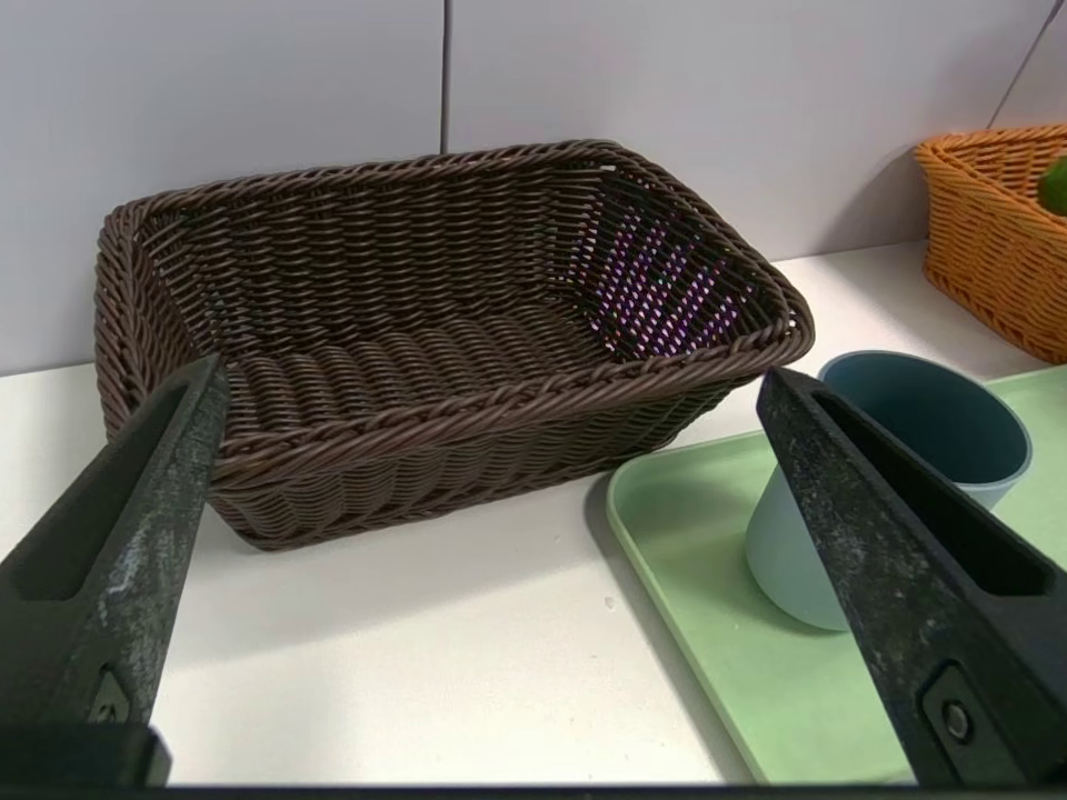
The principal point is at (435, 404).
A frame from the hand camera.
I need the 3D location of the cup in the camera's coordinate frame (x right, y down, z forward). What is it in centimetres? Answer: (19.9, 0.7, 27.2)
